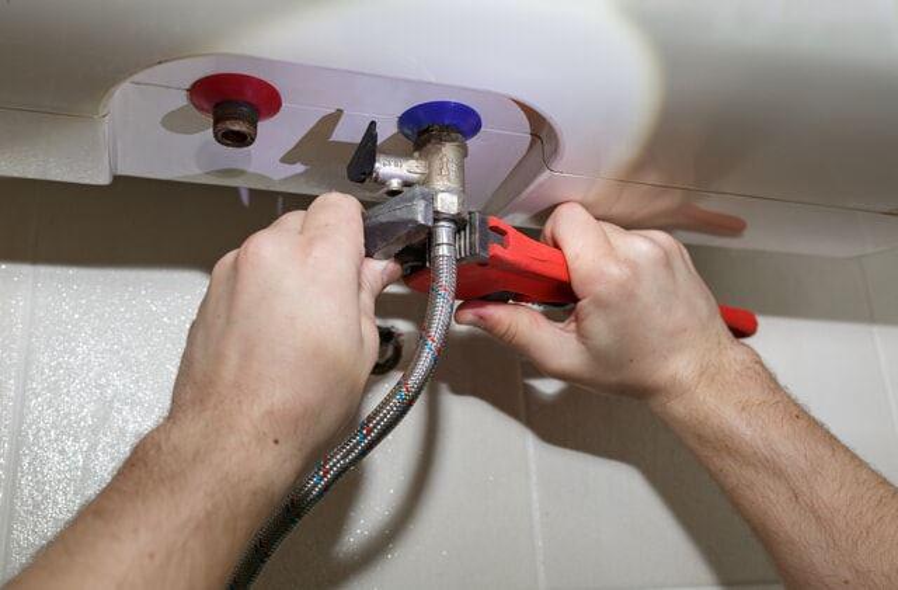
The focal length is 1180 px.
Operator: Determine the distance from the blue plastic fitting at (439, 117) to the red pliers at (524, 271).
Options: 0.128 m | 0.207 m | 0.049 m | 0.080 m
Robot: 0.128 m
Operator: Length of the blue plastic fitting?
Options: 0.017 m | 0.057 m | 0.031 m
Robot: 0.057 m
